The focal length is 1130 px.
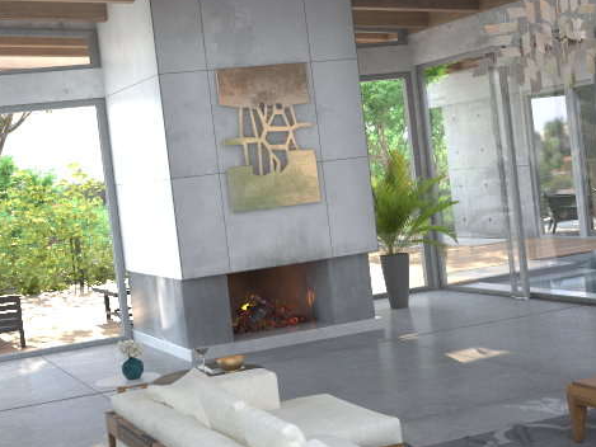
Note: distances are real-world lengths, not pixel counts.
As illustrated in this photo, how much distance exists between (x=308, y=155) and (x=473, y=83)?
2.73m

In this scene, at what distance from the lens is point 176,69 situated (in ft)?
34.0

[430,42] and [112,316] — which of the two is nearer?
[112,316]

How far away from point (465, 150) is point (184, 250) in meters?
4.05

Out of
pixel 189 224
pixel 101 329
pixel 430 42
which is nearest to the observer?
pixel 189 224

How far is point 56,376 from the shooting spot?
34.3ft

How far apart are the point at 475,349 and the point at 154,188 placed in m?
3.47

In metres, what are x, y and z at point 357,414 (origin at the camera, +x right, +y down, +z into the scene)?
(0.33, 1.05, 6.23)

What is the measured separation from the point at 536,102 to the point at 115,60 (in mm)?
4394

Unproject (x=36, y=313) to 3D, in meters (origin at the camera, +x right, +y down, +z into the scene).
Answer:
(-2.80, 0.96, 11.98)

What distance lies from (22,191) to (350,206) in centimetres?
356

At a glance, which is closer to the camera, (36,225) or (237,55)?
(237,55)

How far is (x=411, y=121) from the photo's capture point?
13720 mm

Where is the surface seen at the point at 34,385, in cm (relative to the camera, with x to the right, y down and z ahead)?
(-237, 146, 1010)

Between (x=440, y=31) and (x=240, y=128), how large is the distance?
3492mm

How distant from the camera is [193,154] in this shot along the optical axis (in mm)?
10427

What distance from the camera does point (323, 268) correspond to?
11.2 metres

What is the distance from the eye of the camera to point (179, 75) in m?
10.4

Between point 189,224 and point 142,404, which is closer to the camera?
point 142,404

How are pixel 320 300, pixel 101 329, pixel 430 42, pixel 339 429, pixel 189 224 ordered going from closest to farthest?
1. pixel 339 429
2. pixel 189 224
3. pixel 320 300
4. pixel 101 329
5. pixel 430 42

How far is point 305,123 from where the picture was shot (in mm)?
10832

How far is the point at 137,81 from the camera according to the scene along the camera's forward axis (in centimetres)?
1094

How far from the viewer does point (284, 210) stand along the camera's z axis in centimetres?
1079
